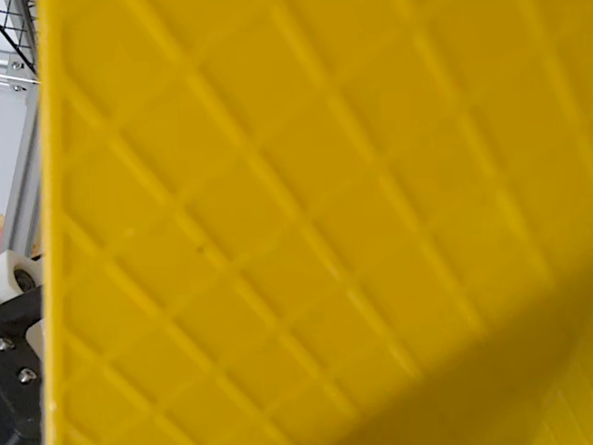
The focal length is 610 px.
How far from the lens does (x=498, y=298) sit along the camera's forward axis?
7.6 centimetres

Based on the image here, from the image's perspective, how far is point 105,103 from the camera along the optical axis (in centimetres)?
6.0

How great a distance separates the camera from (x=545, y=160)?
2.71 inches

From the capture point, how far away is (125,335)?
0.074 meters

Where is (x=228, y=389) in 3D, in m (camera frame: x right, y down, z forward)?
(-0.009, 0.021, 0.080)

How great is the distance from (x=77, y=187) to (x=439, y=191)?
0.039 m

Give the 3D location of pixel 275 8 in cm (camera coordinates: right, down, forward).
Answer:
(-0.2, -1.8, 5.7)

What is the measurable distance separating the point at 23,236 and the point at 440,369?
716mm

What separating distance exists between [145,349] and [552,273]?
50 millimetres

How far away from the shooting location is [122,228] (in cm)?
6.7

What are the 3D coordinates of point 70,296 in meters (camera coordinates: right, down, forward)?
(-0.027, 0.008, 0.070)

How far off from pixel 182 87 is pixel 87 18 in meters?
0.010

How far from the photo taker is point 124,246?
0.068 meters

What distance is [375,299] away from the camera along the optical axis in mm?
76

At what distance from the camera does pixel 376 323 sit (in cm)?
7.8

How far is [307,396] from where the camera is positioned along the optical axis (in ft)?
0.271
